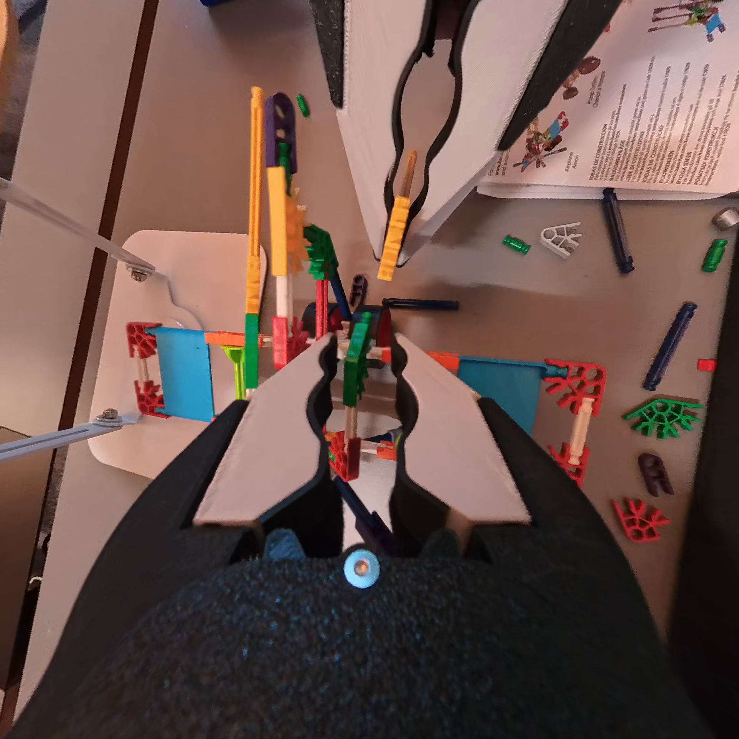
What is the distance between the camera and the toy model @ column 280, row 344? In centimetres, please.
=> Somewhere near 12.6 centimetres.
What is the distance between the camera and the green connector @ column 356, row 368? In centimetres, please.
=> Somewhere near 13.2 centimetres.
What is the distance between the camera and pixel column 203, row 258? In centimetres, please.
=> Somewhere near 28.0 centimetres.
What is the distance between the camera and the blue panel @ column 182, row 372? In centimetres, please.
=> Somewhere near 19.2 centimetres.
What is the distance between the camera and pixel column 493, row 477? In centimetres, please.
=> Somewhere near 7.1 centimetres.
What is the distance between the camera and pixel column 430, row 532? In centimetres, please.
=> Somewhere near 7.2 centimetres.
